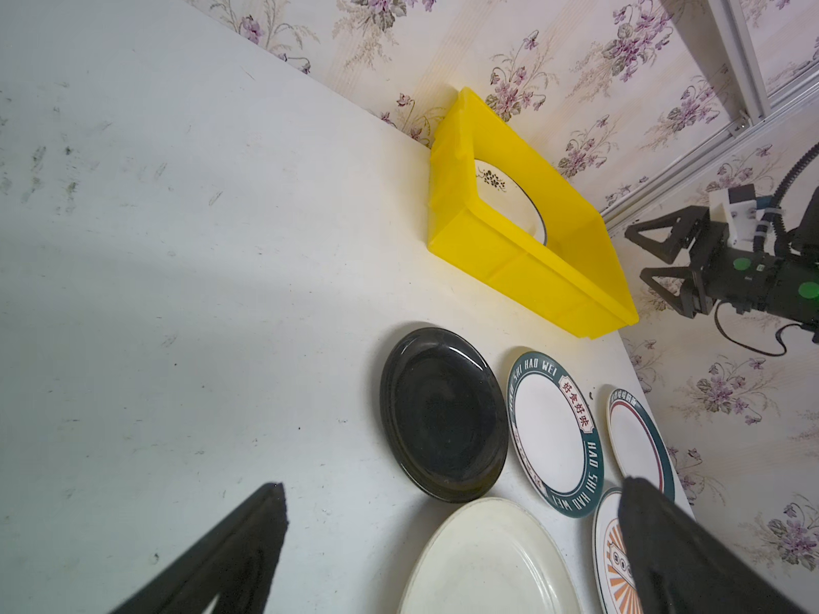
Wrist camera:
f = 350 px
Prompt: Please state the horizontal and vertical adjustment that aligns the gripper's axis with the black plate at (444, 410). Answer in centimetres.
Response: Move 0.9 centimeters left and 14.5 centimeters down.

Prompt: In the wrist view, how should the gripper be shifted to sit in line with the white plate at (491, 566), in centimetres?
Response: Shift it 3.2 centimeters right and 22.8 centimeters down.

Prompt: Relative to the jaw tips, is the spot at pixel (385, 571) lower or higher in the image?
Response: In the image, the spot at pixel (385, 571) appears lower than the jaw tips.

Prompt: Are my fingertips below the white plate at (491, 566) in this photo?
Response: No.

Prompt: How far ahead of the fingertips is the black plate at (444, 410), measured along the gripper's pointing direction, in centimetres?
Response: About 18.9 centimeters, forward only.

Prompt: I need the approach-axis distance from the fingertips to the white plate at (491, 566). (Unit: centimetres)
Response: Close to 10.5 centimeters.

